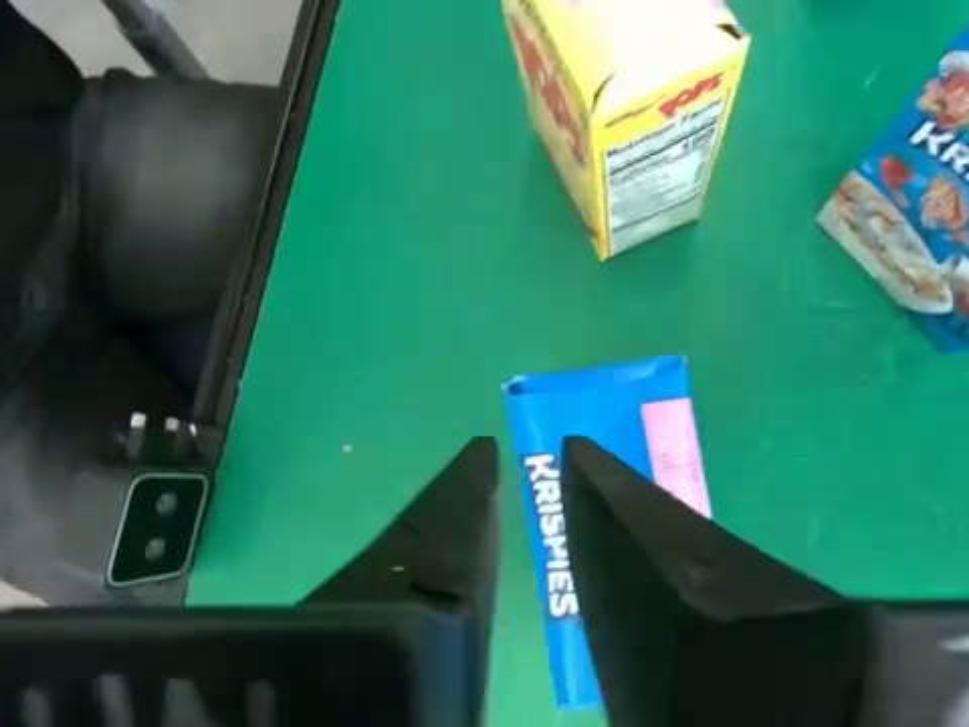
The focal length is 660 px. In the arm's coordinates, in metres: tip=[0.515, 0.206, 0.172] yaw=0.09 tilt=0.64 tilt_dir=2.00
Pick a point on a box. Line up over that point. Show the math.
Box: at (630, 63)
Spot straight below the gripper: (604, 500)
Error right in the image ≈ 0.018 m
Error up in the image ≈ 0.096 m
Image right, in the arm's axes = (cos(yaw), sin(yaw)) = (cos(0.09), sin(0.09)) = (0.996, 0.090)
Image up, in the arm's axes = (-sin(yaw), cos(yaw)) = (-0.090, 0.996)
Move = error right × image right + error up × image up = 0.018 × (0.996, 0.090) + 0.096 × (-0.090, 0.996) = (0.009, 0.097) m
New position = tip + move = (0.515, 0.206) + (0.009, 0.097) = (0.524, 0.303) m
Distance to move = √(0.009² + 0.097²) = 0.097 m
Lined up already (within 0.02 m)? 0.097 ≥ 0.02, so no
